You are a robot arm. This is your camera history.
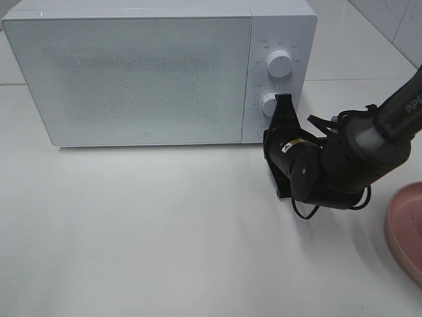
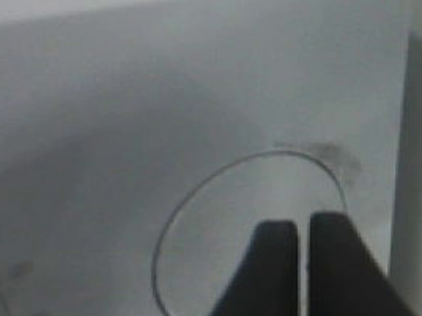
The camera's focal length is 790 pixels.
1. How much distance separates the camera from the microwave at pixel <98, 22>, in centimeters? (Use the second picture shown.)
10.7 cm
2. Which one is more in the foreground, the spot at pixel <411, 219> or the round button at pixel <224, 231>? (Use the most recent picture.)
the round button at pixel <224, 231>
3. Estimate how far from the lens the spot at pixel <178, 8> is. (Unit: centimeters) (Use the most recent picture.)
11.1 cm
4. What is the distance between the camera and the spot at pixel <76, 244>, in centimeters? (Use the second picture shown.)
11.9 cm
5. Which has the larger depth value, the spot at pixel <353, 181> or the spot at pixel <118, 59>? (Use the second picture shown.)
the spot at pixel <353, 181>
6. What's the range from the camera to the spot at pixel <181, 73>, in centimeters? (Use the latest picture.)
11.4 cm
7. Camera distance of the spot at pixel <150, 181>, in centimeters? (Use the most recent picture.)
11.9 cm
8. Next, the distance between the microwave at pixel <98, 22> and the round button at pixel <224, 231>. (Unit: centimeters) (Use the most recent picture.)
4.1 cm
